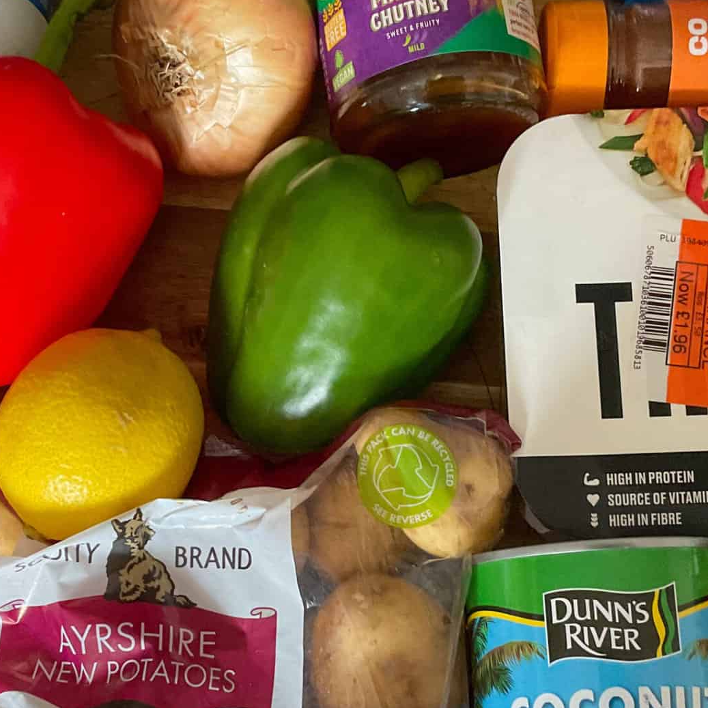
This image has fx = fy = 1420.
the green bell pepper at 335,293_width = 6.5 cm
